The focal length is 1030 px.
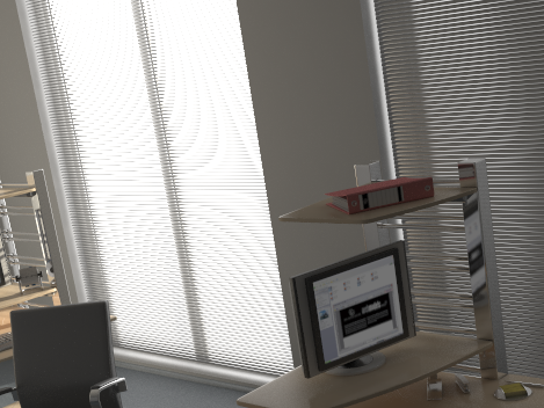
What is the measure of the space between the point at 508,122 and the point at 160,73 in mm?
2267

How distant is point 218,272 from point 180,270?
374 mm

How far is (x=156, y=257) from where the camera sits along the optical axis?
260 inches

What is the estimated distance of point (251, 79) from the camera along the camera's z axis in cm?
557

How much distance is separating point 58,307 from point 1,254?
1.22 meters

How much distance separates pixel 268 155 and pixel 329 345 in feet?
6.89

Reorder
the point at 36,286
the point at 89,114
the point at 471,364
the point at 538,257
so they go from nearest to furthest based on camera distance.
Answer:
1. the point at 538,257
2. the point at 471,364
3. the point at 36,286
4. the point at 89,114

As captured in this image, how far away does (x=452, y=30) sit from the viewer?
4769 mm

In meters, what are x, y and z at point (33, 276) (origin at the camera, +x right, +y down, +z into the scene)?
(-1.36, 0.41, 5.77)

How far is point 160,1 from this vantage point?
616cm

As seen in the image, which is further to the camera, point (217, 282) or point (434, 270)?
point (217, 282)

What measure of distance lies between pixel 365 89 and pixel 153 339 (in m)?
2.60

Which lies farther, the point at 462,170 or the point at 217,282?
the point at 217,282

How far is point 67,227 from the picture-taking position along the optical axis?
7.14 metres

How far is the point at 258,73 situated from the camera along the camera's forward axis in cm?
553

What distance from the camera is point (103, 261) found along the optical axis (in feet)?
23.0

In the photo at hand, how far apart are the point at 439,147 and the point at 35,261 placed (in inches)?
142

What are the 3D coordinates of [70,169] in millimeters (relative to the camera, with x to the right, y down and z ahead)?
(-1379, -235, 6978)

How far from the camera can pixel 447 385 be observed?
3932 mm

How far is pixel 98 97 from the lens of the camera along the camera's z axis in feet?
21.6

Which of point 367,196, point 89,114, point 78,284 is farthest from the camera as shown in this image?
point 78,284

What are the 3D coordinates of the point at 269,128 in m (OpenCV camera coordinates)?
(-0.02, -0.40, 5.56)
